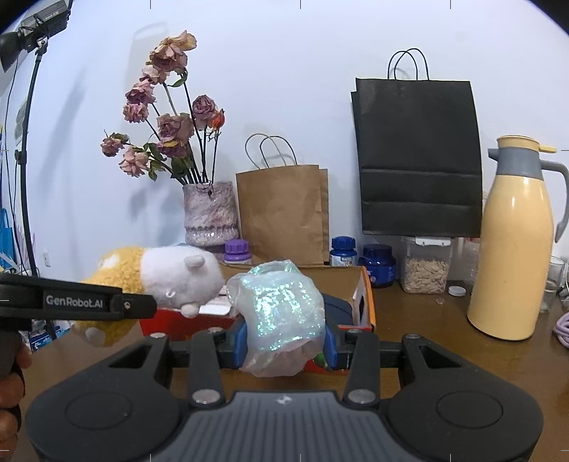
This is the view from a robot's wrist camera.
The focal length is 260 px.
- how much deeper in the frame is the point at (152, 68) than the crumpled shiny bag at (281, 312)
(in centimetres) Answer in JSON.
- {"answer_cm": 29.7}
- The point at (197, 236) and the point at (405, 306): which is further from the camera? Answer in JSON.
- {"answer": "point at (197, 236)"}
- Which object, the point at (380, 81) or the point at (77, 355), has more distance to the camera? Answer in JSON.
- {"answer": "point at (380, 81)"}
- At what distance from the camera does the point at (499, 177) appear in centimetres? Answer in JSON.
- {"answer_cm": 29.4}
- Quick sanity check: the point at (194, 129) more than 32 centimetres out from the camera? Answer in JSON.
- {"answer": true}
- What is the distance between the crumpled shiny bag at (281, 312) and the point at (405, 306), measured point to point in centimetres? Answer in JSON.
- {"answer_cm": 40.9}
